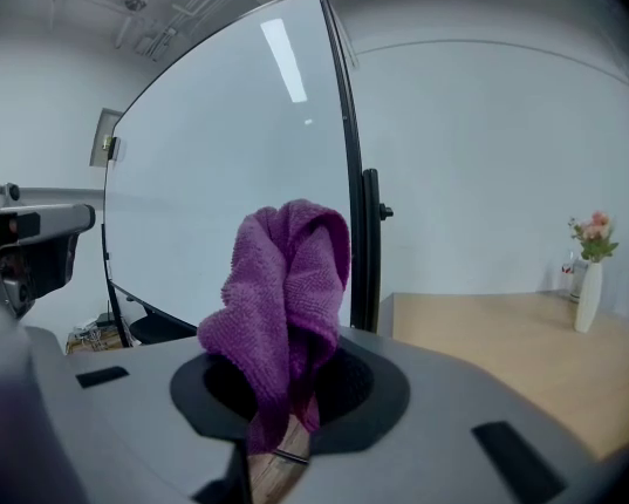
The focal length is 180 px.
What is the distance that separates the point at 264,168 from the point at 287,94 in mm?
148

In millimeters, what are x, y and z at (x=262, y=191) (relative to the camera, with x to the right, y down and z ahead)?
(-89, -105, 288)

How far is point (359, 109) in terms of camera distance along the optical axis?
0.788 metres

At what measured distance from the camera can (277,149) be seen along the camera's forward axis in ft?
0.884

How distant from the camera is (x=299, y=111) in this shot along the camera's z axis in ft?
0.812

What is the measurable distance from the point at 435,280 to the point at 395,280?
0.630ft

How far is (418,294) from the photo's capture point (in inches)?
31.70

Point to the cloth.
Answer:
(281,284)

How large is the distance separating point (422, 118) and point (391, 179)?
0.361 m

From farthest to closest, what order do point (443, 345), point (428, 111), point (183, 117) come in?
point (428, 111) → point (443, 345) → point (183, 117)

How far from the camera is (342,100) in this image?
0.732ft

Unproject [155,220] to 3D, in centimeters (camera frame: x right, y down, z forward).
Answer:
(-45.9, -8.2, 39.0)

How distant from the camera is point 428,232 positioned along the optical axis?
774 mm

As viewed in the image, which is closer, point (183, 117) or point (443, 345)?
point (183, 117)

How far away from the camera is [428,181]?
739 millimetres

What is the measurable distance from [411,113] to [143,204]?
122.1cm

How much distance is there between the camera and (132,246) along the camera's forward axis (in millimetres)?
451

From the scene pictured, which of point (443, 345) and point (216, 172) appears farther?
point (443, 345)
